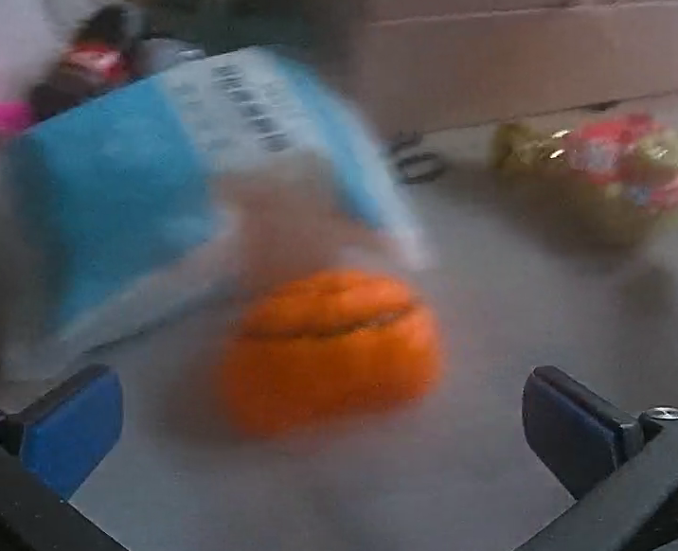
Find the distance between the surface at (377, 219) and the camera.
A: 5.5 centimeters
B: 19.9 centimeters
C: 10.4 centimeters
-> B
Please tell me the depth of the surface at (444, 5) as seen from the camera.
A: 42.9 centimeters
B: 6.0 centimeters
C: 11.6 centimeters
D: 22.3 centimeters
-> D
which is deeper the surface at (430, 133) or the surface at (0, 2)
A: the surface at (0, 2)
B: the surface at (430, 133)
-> A
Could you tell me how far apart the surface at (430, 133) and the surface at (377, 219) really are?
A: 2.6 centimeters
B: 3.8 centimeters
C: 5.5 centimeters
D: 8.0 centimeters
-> D
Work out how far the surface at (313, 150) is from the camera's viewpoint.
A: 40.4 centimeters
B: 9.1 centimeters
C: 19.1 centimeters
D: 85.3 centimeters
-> C
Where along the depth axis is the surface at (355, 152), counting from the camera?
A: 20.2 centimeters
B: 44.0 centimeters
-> A
